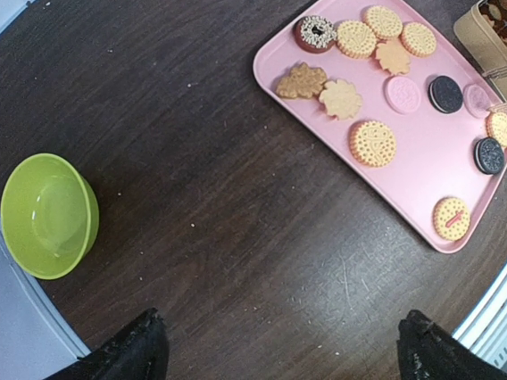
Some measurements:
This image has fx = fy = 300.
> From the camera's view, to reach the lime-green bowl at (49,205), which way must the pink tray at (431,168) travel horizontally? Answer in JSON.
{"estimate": "left"}
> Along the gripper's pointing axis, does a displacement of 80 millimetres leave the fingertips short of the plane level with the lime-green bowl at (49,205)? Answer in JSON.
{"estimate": true}
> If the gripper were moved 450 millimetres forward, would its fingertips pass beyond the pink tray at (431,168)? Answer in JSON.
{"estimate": true}
